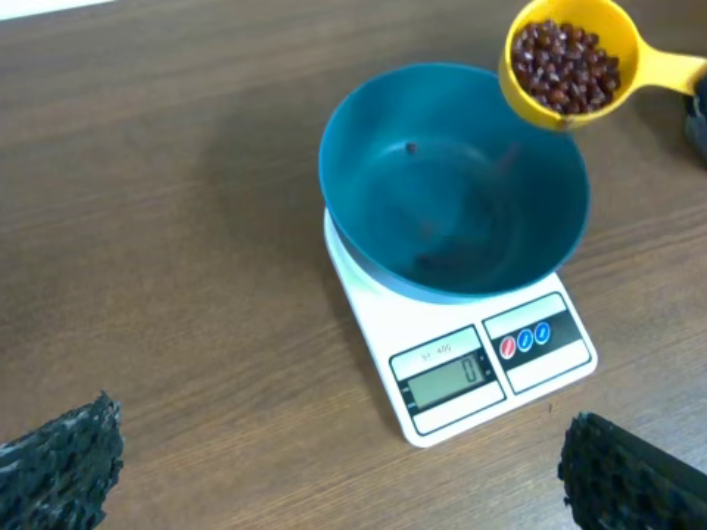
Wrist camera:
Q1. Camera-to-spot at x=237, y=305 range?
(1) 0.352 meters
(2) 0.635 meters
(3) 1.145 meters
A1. (1)

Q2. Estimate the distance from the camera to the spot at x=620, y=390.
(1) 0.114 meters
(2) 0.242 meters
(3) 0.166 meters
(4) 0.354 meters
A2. (4)

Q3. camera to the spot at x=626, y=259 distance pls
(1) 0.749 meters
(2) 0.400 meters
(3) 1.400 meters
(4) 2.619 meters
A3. (2)

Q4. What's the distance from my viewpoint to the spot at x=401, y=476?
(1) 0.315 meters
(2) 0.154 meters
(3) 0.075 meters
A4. (1)

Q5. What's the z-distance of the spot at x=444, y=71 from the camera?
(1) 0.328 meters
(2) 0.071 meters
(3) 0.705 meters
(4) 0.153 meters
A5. (1)

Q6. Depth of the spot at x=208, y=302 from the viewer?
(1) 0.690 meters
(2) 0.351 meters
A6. (2)

